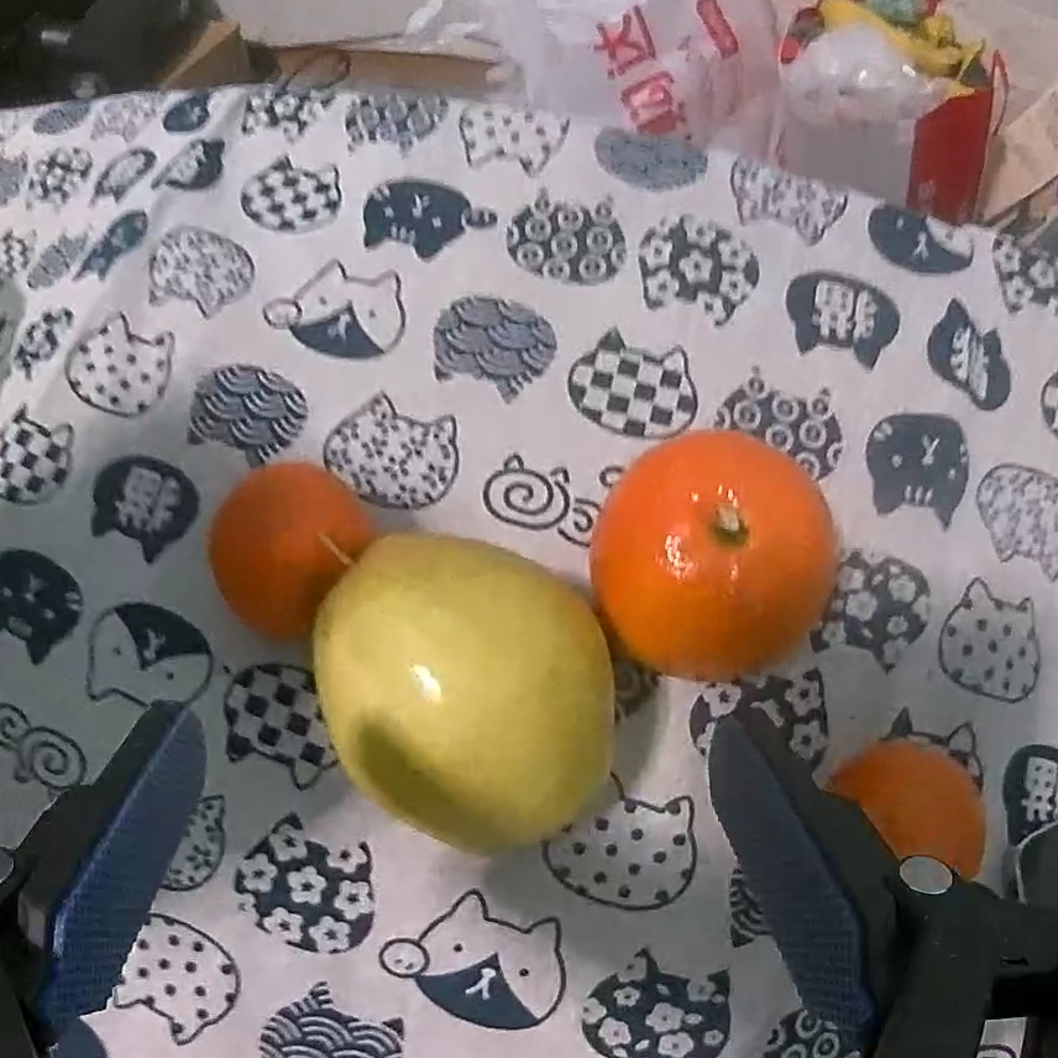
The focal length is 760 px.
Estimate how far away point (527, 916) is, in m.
0.188
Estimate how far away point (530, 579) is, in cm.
16.7
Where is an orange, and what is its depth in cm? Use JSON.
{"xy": [716, 537], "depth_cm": 16.6}
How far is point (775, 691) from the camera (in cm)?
20.2
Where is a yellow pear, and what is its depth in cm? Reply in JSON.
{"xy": [461, 670], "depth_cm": 15.5}
